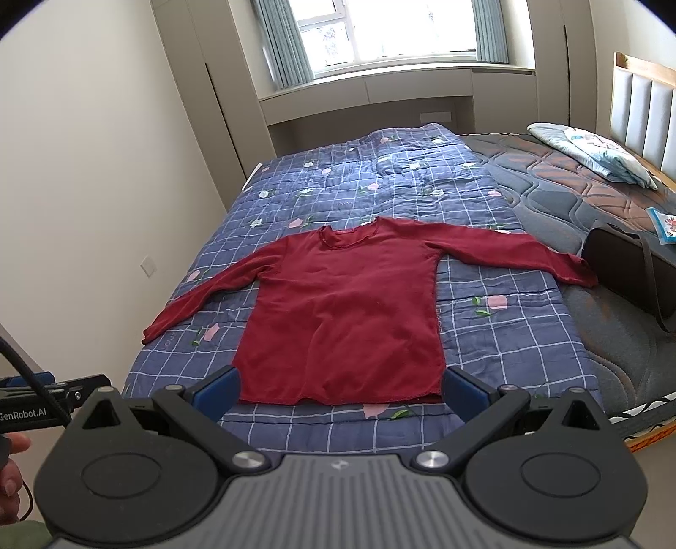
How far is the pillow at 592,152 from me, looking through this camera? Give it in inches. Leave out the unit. 36.5
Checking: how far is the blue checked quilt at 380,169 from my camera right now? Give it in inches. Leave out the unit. 45.6
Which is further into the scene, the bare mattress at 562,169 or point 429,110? point 429,110
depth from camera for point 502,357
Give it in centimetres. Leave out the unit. 46.8
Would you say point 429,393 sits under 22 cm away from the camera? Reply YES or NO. NO.
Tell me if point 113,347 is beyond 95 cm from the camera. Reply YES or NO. YES.
